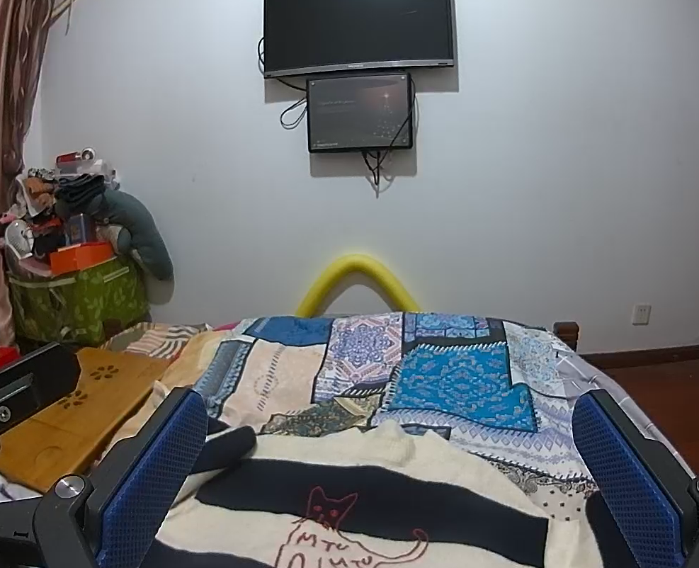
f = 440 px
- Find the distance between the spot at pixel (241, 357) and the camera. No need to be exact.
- 36 inches
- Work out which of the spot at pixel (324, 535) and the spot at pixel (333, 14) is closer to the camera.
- the spot at pixel (324, 535)
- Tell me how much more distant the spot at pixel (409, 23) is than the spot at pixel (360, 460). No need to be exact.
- 35 inches
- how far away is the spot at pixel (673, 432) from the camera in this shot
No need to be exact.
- 47 inches
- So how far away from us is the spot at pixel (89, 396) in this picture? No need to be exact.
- 33 inches
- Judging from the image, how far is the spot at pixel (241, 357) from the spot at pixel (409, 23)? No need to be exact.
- 51 inches
